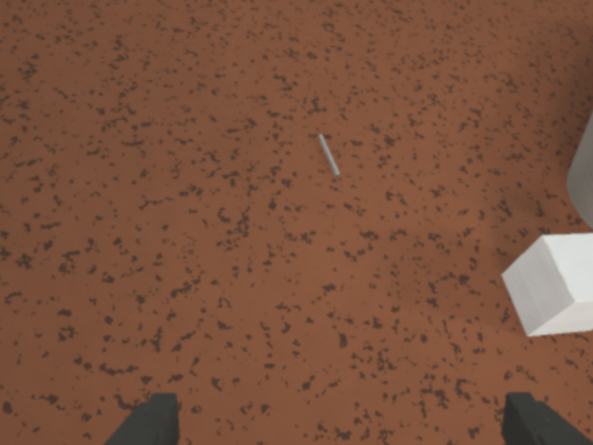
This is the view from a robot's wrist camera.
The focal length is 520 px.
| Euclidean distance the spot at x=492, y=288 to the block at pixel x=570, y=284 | 0.051 metres. |
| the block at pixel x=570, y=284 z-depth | 0.261 metres. |
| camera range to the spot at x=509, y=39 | 0.454 metres. |
